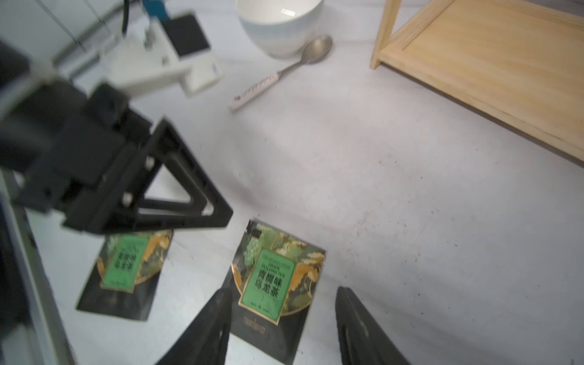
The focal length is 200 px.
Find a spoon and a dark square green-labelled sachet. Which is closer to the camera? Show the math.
Spoon: at (319, 46), depth ≈ 30.1 cm
Dark square green-labelled sachet: at (266, 288), depth ≈ 18.4 cm
Compare the depths: 18.4 < 30.1
Closer: dark square green-labelled sachet
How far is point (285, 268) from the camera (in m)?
0.19
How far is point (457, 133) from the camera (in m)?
0.23
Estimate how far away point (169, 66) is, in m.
0.13
